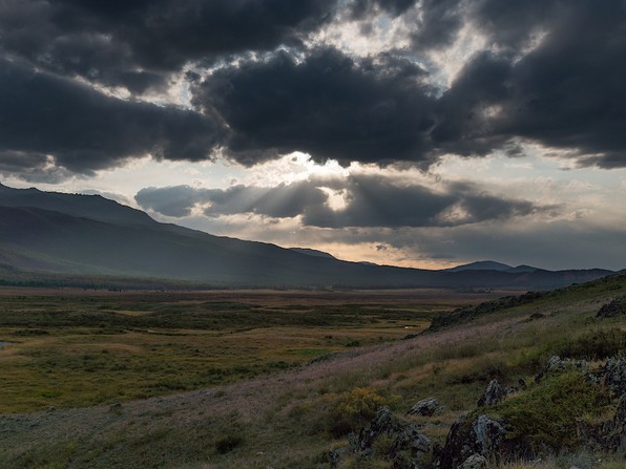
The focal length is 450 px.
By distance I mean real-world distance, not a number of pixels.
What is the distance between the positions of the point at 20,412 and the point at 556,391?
4549cm

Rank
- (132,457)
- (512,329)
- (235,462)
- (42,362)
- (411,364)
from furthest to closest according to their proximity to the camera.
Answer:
(42,362)
(512,329)
(411,364)
(132,457)
(235,462)

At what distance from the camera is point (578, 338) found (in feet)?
63.7

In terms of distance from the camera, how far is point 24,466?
79.4ft

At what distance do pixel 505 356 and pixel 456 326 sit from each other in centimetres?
3862

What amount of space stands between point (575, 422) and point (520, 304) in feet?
192

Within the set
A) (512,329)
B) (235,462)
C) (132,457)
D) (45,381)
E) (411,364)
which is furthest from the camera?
(45,381)

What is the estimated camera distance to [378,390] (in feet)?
77.1

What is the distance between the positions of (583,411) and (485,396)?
520 cm

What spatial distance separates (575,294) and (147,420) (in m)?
54.5

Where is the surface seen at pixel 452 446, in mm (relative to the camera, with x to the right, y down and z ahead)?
(3369, 5141, 11208)

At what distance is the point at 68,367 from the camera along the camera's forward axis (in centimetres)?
6577

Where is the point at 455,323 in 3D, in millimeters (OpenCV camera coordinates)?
(20260, 12724, 65336)

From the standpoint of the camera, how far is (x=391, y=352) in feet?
123

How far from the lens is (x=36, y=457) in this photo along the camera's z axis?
81.6 feet

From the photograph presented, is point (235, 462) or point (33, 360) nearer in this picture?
point (235, 462)

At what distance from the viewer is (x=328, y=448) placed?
55.6ft

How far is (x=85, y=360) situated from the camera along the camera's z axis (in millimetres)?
70528

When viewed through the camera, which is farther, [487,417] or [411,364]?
[411,364]

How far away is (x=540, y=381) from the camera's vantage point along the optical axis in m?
14.4

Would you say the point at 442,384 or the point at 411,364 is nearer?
the point at 442,384

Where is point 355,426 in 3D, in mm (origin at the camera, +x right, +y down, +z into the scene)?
(1770, 8025, 19230)

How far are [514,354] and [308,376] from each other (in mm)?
16037
